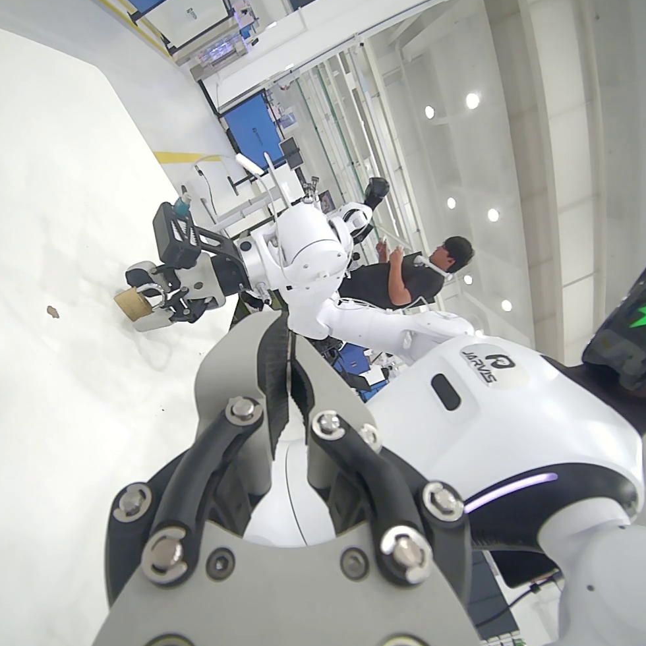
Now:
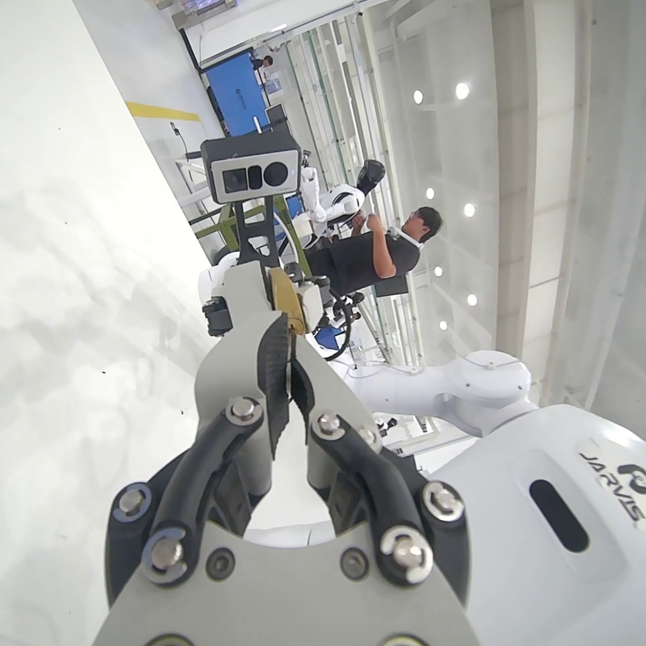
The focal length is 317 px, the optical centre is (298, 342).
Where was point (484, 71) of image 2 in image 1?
[491, 79]
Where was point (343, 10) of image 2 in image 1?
[345, 43]
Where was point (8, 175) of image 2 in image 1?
[98, 207]
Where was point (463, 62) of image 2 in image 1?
[470, 73]
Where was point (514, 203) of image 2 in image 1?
[536, 202]
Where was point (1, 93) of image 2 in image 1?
[89, 161]
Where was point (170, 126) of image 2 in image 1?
[194, 169]
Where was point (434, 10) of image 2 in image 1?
[436, 30]
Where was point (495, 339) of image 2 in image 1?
[534, 343]
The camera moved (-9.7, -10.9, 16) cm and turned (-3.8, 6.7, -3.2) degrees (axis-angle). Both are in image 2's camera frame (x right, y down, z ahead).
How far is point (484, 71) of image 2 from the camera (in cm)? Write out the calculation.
Match in image 1: (491, 79)
Lens distortion: too large to triangulate
Depth ~ 349.6 cm
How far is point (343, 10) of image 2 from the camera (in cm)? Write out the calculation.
Match in image 1: (345, 43)
Lens distortion: too large to triangulate
Depth ~ 384.8 cm
